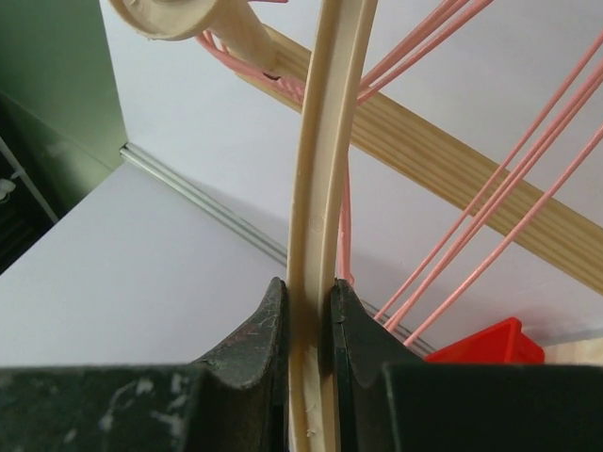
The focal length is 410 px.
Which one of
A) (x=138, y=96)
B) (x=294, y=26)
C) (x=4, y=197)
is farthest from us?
(x=4, y=197)

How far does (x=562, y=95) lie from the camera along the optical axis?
38.6cm

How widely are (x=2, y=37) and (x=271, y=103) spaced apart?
1.332m

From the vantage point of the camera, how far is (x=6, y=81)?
164.0 cm

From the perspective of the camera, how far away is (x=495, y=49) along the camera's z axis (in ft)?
1.306

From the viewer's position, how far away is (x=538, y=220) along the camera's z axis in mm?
326

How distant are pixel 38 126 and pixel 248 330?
2.055 meters

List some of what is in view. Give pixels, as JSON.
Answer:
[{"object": "pale beige hanger", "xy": [321, 188]}]

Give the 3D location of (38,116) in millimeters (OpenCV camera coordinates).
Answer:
(-1060, -443, 1712)

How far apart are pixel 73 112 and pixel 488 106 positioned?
1541 mm

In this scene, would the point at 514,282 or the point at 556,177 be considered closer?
the point at 556,177

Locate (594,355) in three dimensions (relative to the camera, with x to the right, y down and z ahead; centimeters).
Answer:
(42.7, 18.9, 55.8)

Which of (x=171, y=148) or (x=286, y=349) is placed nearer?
(x=286, y=349)

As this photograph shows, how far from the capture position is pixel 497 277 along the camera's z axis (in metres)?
0.663

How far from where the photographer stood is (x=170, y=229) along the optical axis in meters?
1.004

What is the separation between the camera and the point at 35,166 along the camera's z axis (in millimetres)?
2232

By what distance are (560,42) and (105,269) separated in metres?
0.930

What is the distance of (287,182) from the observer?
79.2 centimetres
